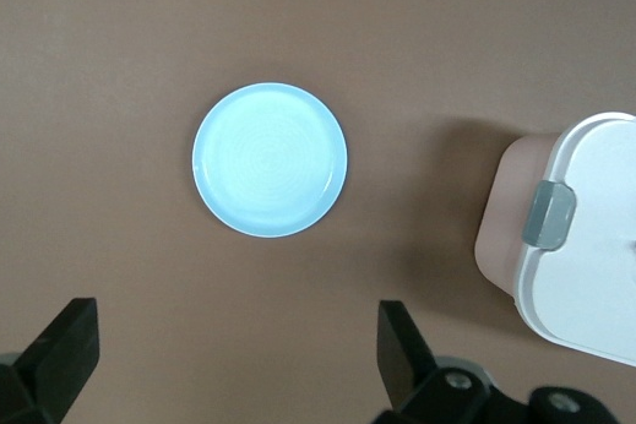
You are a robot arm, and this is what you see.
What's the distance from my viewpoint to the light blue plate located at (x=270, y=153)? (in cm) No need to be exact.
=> Depth: 58 cm.
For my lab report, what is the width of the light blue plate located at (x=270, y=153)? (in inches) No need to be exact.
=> Around 7 in across.
